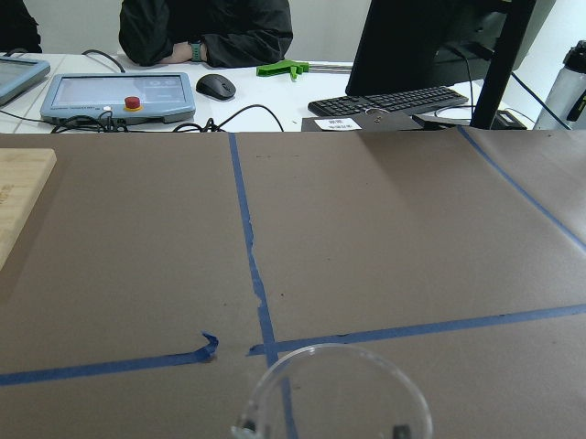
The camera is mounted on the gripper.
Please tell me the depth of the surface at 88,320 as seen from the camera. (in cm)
36.2
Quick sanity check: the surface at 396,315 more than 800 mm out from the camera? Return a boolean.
false
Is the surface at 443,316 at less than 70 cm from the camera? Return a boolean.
true
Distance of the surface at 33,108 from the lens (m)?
0.885
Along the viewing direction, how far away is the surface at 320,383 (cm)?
32.9
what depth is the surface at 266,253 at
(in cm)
45.0
